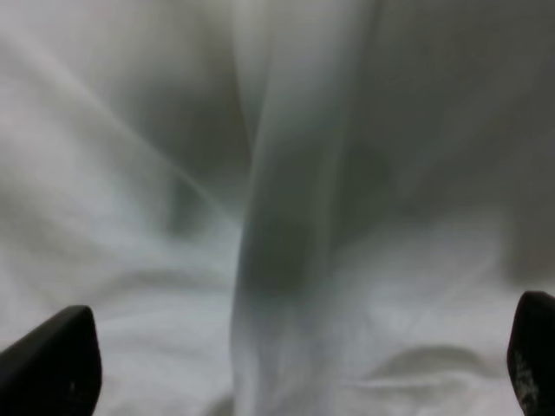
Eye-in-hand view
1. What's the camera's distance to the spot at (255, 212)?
about 157 millimeters
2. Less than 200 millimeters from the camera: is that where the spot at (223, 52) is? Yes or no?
yes
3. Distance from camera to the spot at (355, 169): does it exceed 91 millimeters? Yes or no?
yes
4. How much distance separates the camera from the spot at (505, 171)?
about 143 millimeters
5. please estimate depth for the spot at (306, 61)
about 141 millimeters
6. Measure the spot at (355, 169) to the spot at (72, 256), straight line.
about 90 millimeters
